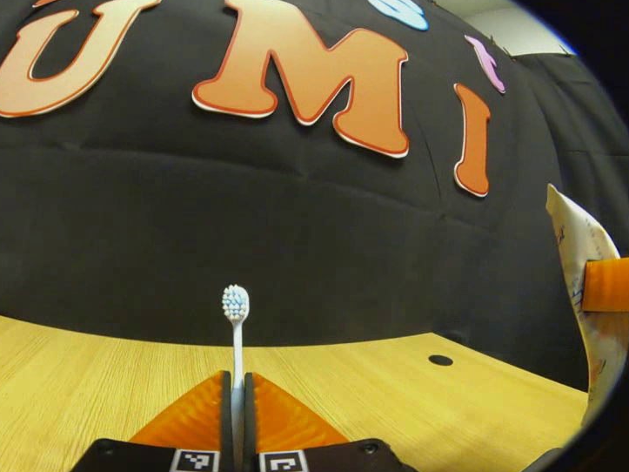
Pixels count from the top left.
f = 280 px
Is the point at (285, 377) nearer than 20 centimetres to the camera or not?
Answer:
No
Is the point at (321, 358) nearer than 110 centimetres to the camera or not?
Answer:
Yes
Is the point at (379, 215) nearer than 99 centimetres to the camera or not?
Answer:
Yes
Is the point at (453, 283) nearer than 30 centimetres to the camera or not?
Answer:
No
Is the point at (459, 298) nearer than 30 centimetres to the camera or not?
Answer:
No
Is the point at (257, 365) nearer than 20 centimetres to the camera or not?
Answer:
No
